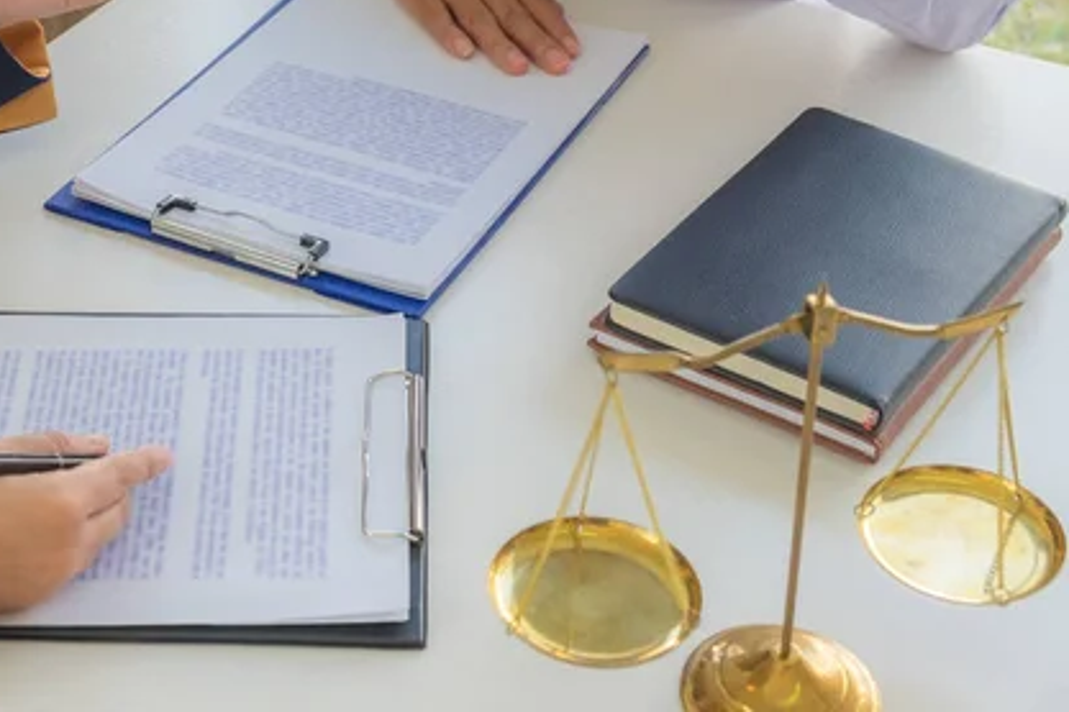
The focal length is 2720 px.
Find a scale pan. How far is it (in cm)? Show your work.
Location: (596, 592)
Opposite edges: (488, 574), (698, 608)
Size in the image = √((698 - 488)² + (608 - 574)²) = 213 px
Physical size ≈ 8.4 cm
Depth = focal length × physical size / size in the image = 2720 × 8.4 / 213 = 107.3 cm
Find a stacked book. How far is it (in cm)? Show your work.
Location: (852, 249)
Opposite edges: (590, 341), (1062, 203)
Size in the image = √((1062 - 590)² + (341 - 203)²) = 492 px
Physical size ≈ 21.7 cm
Depth = focal length × physical size / size in the image = 2720 × 21.7 / 492 = 120.0 cm
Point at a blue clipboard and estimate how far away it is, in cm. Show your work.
Location: (321, 277)
Opposite edges: (49, 211), (552, 165)
Size in the image = √((552 - 49)² + (211 - 165)²) = 505 px
Physical size ≈ 23.1 cm
Depth = focal length × physical size / size in the image = 2720 × 23.1 / 505 = 124.4 cm
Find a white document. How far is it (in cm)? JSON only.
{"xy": [129, 390], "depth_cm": 118.5}
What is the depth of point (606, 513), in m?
1.12
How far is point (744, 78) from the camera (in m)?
1.41
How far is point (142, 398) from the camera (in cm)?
118.0
